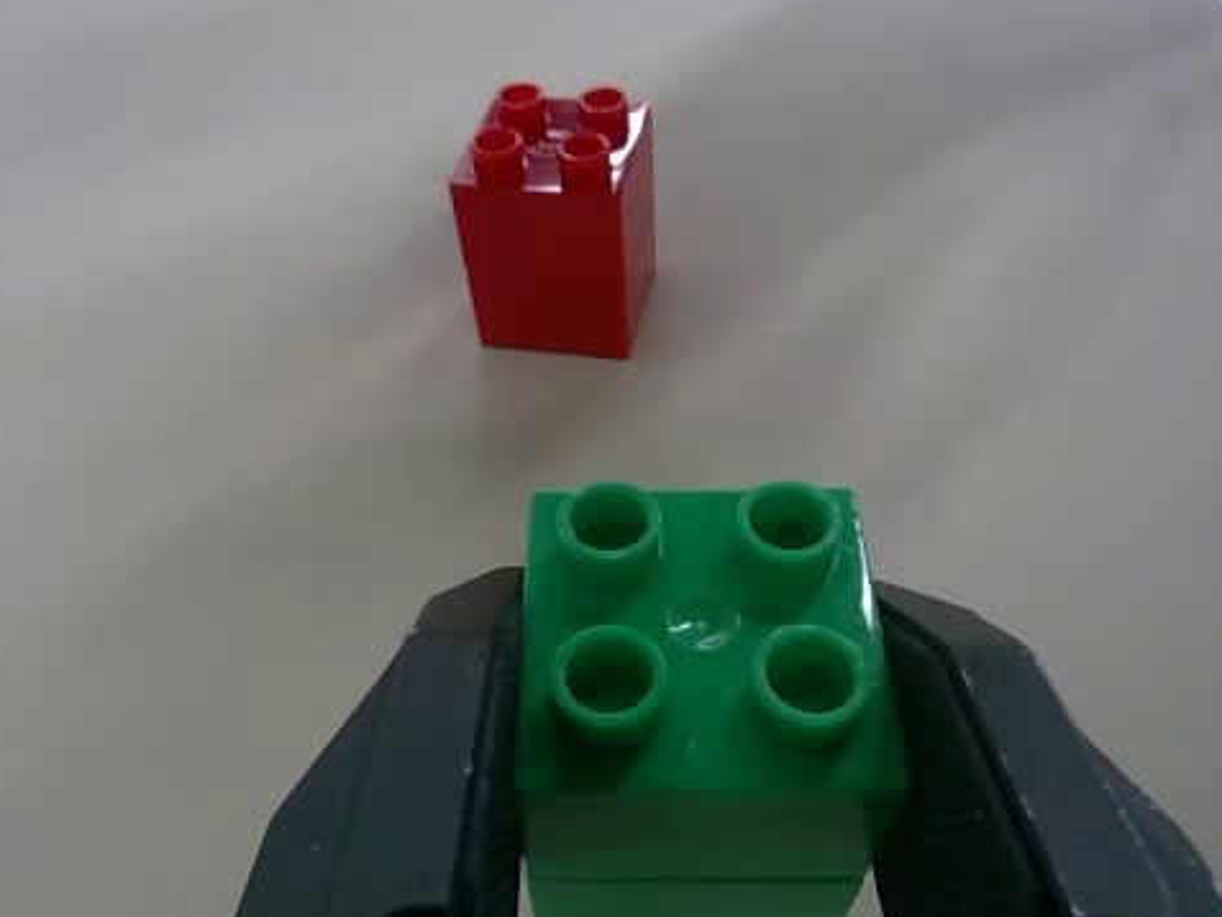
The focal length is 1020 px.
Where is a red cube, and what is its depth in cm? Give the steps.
Pixel: (552, 178)
Endpoints: (553, 98), (553, 352)
Size in the image = 352 - 98 = 254 px
True size ≈ 4.8 cm
Distance = focal length · true size / size in the image = 1020 · 4.8 / 254 = 19.3 cm
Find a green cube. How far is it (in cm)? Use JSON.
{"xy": [710, 774], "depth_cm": 7.8}
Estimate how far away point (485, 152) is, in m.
0.179
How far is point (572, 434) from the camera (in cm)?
20.1
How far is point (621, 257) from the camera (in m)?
0.190
